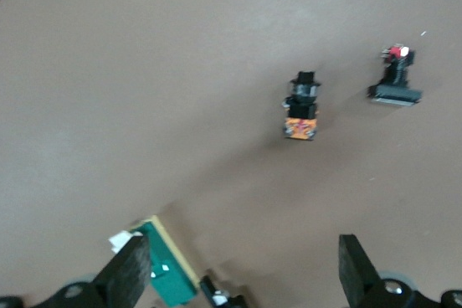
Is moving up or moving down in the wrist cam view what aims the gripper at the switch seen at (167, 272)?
Down from the camera's view.
